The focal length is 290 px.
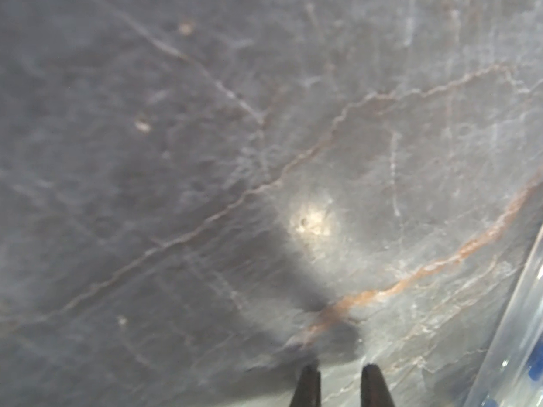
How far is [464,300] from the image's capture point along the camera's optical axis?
96mm

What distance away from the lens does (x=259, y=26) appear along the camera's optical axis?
49 mm

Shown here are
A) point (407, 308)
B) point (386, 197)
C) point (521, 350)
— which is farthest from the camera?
point (521, 350)

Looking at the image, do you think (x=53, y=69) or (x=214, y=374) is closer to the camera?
(x=53, y=69)

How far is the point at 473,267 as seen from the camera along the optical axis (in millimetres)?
88

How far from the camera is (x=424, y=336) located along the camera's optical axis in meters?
0.098

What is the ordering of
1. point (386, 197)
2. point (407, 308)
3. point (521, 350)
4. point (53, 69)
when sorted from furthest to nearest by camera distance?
point (521, 350), point (407, 308), point (386, 197), point (53, 69)

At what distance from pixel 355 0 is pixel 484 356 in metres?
0.150

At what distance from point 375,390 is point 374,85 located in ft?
0.237

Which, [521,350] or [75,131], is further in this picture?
[521,350]

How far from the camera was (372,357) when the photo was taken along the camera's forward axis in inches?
3.76

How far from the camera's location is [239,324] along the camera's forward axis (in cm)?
7.5

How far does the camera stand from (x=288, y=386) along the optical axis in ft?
0.295

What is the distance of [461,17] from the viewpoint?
54 mm

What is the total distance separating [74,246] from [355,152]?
2.13 inches

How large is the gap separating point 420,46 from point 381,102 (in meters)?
0.012

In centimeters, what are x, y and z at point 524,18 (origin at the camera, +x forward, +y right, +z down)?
(5.6, 5.6, -3.9)

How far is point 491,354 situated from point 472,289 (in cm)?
5.1

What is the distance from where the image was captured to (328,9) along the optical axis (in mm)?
50

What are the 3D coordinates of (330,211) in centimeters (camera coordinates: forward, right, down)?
(6.7, 1.4, 0.2)

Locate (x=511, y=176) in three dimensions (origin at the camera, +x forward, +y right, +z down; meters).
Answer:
(0.075, 0.071, -0.008)

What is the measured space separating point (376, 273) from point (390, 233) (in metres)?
0.013

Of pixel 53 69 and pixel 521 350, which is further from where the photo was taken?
pixel 521 350
